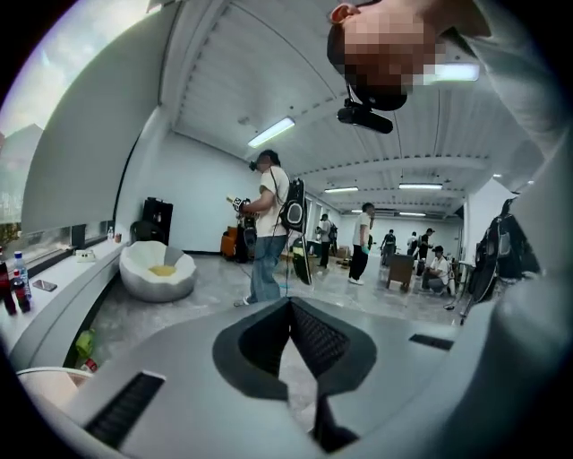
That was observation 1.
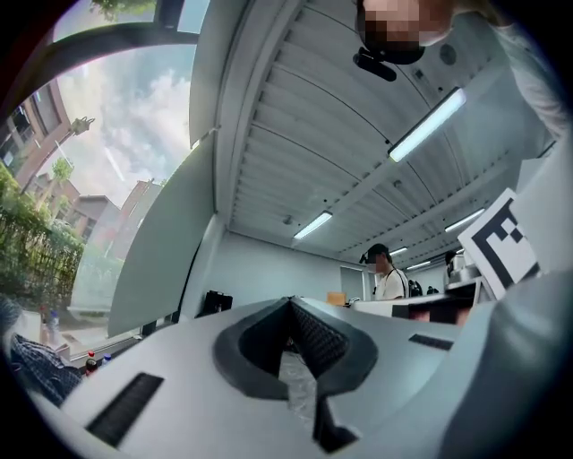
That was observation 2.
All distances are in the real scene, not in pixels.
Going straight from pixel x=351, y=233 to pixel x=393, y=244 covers 1.71 m.
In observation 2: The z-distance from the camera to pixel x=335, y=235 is 3.64 m.
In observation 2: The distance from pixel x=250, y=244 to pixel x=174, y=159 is 3.13 m.
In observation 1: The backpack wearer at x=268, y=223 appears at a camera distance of 1.01 m.
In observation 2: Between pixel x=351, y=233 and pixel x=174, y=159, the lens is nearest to pixel x=174, y=159.
